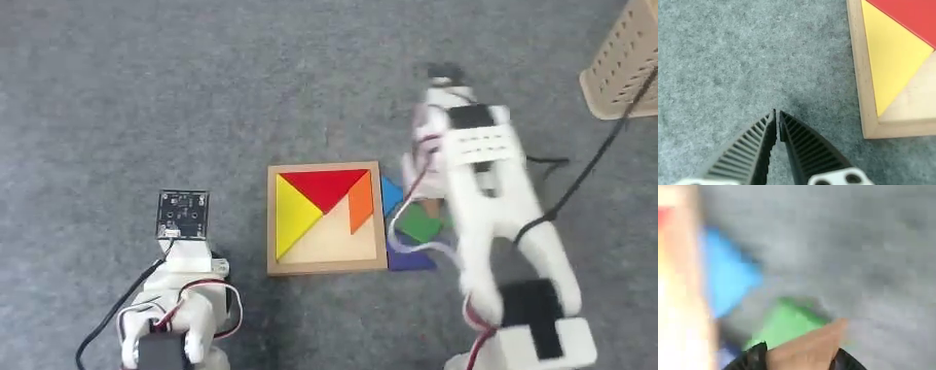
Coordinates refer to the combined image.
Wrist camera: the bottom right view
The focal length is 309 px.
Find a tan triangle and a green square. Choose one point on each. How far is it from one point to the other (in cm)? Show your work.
Tan triangle: pixel (805, 357), depth ≈ 11.4 cm
Green square: pixel (783, 324), depth ≈ 15.5 cm
Offset in the image plane ≈ 1.6 cm
Depth offset = 15.5 - 11.4 = 4.1 cm
Total distance = √(offset in the image plane² + depth offset²) = √(1.6² + 4.1²) = 4.4 cm
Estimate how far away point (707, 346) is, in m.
0.158
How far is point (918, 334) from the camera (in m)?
0.163
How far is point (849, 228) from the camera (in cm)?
14.4
